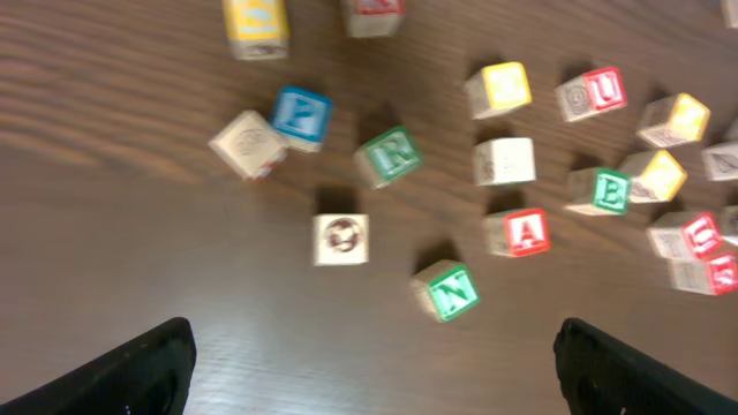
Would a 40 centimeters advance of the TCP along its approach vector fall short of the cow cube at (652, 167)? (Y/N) N.
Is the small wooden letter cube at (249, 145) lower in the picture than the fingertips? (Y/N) N.
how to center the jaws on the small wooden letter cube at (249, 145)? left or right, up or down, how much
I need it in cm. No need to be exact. 7 centimeters to the left, 1 centimeter up.
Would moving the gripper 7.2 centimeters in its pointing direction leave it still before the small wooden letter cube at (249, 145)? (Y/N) Y.
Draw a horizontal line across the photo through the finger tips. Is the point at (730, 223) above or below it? In the photo, the point at (730, 223) is above the finger tips.
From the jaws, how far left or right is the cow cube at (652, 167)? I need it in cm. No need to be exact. 21 centimeters to the right.
